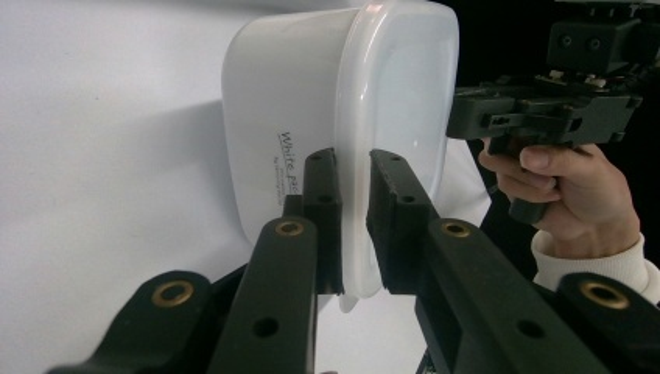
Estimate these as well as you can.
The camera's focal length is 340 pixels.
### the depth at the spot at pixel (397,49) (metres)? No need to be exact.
~0.15 m

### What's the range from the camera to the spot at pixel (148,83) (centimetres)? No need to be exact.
~15 cm

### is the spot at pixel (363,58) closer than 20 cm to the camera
yes

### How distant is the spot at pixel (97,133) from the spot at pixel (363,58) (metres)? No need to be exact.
~0.10 m

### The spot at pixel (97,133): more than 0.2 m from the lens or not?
no

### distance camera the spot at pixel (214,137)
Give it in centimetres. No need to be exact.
~17 cm

